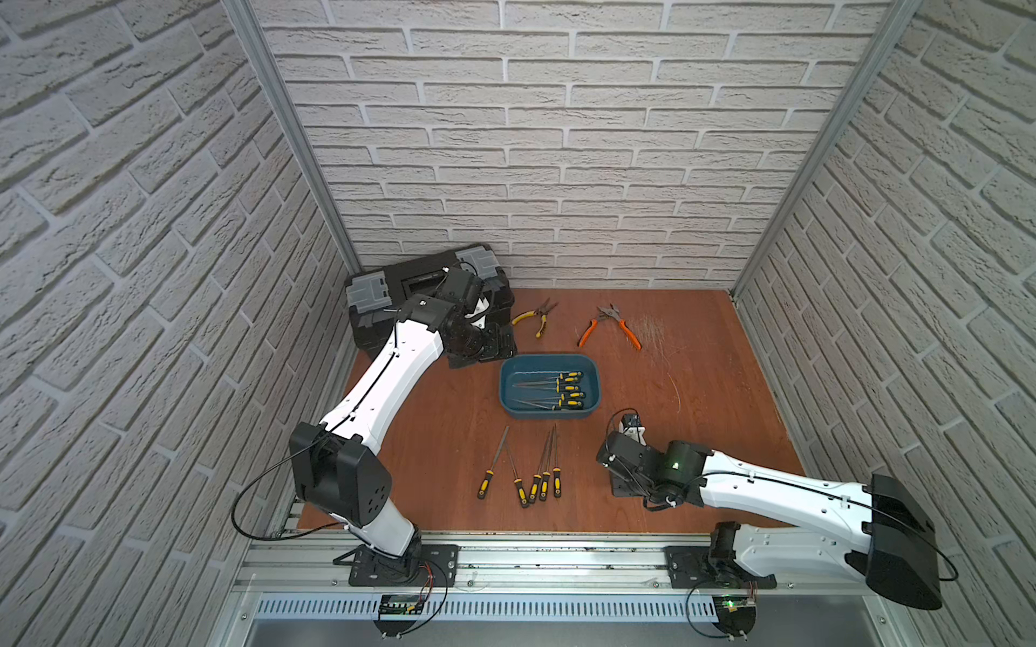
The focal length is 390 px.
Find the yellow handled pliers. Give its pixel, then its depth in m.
(543, 309), 1.173 m
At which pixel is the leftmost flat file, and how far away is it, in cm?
(483, 488), 84.0 cm
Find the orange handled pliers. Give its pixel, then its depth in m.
(604, 314), 1.163 m
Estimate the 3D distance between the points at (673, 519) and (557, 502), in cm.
24.5
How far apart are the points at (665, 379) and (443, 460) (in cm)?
59.6
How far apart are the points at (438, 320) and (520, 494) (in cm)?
47.4
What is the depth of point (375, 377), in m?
0.49
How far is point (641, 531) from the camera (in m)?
0.80
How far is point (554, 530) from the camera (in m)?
0.80
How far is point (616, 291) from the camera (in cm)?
123.8
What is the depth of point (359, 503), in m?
0.44
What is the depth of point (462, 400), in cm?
99.0
